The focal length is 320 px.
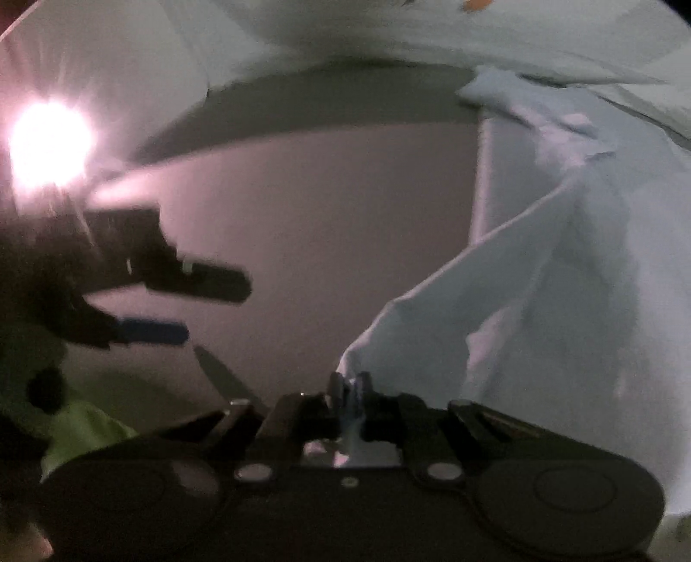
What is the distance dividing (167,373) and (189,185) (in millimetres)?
267

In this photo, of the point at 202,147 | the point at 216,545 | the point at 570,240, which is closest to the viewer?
the point at 216,545

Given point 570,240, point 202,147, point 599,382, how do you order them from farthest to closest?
point 202,147
point 570,240
point 599,382

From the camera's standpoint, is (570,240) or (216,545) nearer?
(216,545)

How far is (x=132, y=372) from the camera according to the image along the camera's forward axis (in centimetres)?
22.6

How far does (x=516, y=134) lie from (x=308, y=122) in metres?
0.280

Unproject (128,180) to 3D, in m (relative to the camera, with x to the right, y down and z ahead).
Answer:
(-0.398, -0.214, 0.437)

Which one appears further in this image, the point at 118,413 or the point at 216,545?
the point at 118,413

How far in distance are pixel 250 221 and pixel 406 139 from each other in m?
0.199

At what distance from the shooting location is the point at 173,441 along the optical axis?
0.064 meters

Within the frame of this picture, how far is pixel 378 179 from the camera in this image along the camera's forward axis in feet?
0.982

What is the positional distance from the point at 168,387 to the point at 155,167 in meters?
0.412

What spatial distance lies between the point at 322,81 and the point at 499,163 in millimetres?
405

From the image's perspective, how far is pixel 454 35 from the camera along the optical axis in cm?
37.3

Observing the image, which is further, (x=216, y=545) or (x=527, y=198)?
(x=527, y=198)

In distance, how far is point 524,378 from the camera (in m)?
0.175

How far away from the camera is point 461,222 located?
0.252 metres

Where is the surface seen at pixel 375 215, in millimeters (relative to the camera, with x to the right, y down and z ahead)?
(20, -74, 272)

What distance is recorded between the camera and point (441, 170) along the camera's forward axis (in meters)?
0.293

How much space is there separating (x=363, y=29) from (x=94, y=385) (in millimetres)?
638

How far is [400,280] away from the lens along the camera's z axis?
0.231m

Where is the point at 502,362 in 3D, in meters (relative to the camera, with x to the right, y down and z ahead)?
(0.090, 0.036, 0.176)

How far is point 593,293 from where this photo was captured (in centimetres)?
19.4
